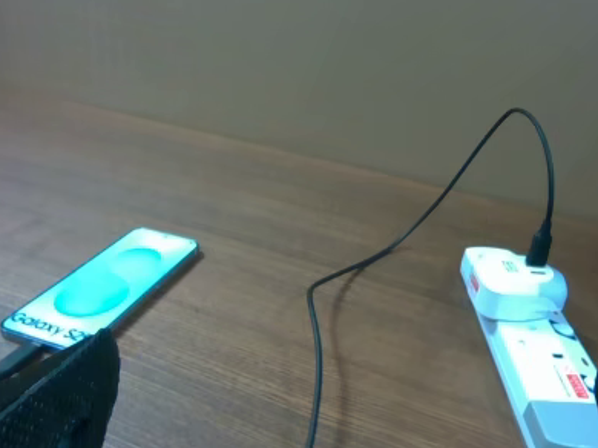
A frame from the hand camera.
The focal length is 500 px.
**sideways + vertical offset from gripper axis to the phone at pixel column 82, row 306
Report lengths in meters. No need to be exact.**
Go 0.20 meters left and 0.16 meters down.

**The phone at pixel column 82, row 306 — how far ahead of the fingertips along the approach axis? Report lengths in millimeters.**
Approximately 211 millimeters.

